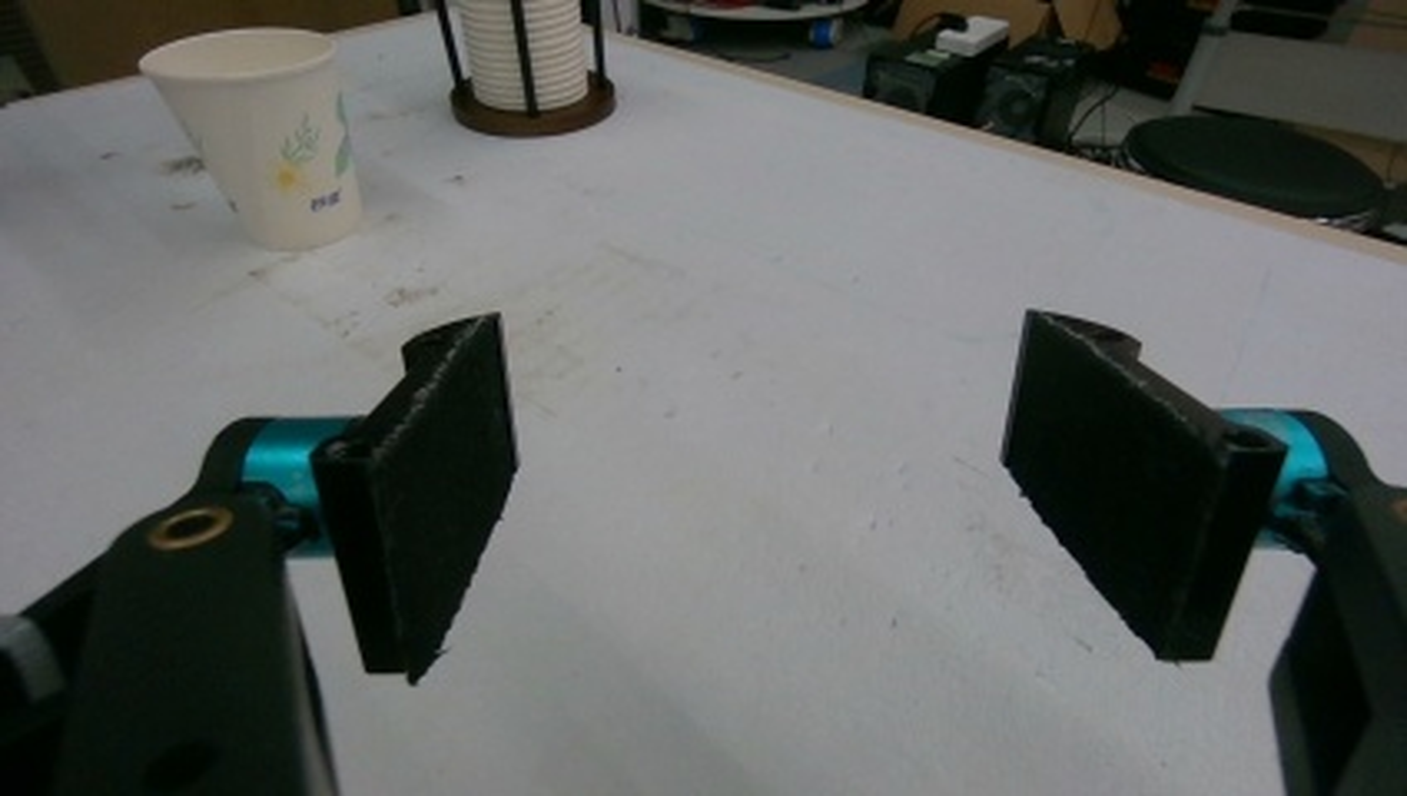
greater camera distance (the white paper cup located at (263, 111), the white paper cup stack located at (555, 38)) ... the white paper cup stack
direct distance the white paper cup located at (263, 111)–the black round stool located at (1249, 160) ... 1153 millimetres
